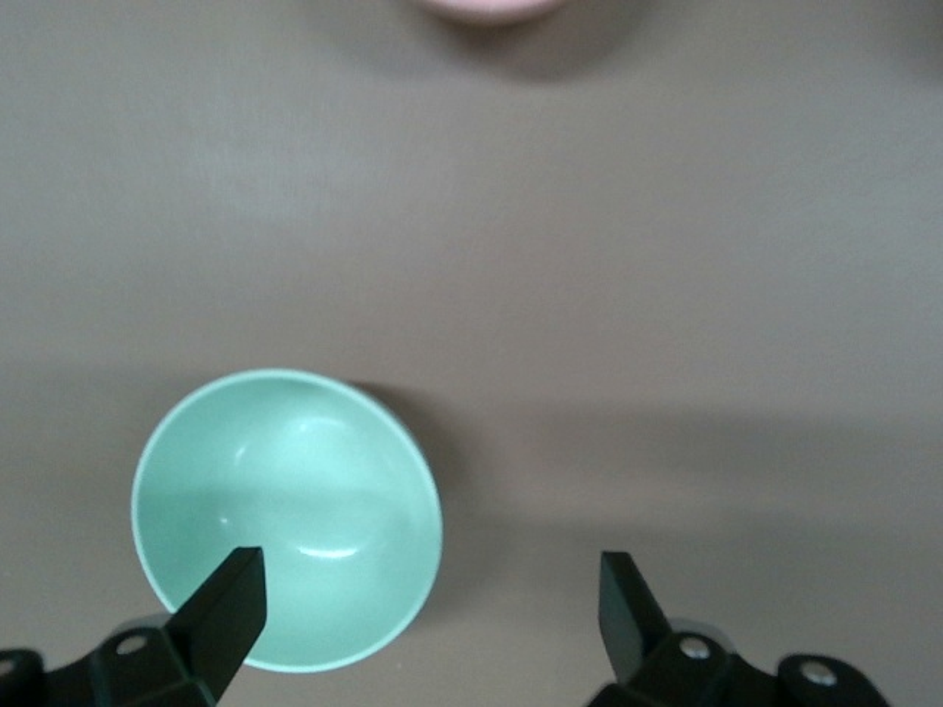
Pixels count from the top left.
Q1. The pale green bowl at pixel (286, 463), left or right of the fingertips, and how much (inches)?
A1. 3.3 in left.

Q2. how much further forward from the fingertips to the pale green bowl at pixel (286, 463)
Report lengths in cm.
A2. 12.9 cm.

